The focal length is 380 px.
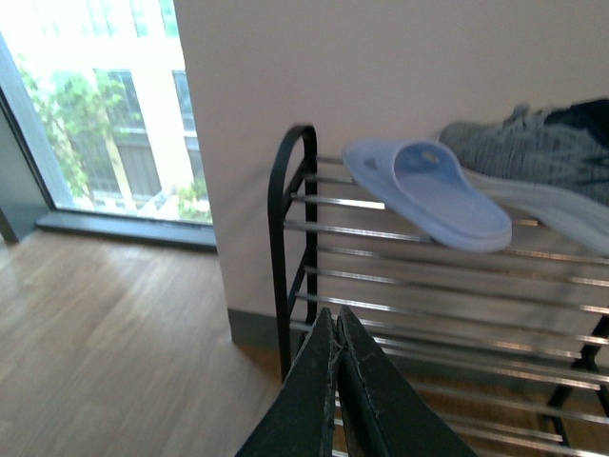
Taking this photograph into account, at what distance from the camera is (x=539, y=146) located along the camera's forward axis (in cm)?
37.2

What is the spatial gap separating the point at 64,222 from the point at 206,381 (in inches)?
37.67

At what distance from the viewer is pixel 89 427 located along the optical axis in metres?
0.783

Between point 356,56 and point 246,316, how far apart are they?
60.5 centimetres

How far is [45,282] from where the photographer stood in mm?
1181

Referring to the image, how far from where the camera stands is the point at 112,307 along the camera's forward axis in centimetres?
108.1

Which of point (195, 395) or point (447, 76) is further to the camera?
point (195, 395)

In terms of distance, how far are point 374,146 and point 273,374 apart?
2.056ft

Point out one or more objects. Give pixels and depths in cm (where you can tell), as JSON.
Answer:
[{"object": "light-blue slide", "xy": [433, 194], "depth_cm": 40.8}, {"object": "grey sneaker", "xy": [534, 153], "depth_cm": 37.6}, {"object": "shoe rack", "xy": [290, 228]}]

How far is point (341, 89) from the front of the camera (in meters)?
0.510

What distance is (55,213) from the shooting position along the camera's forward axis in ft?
4.820

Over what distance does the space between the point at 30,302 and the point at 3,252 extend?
1.127 ft

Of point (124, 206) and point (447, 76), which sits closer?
point (447, 76)

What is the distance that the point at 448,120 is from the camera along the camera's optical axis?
0.506m

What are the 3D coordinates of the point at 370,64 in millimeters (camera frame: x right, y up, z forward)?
(84, 217, 484)

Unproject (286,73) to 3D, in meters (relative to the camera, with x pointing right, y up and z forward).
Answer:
(-0.024, 0.216, 0.512)

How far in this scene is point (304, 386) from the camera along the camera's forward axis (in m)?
0.069
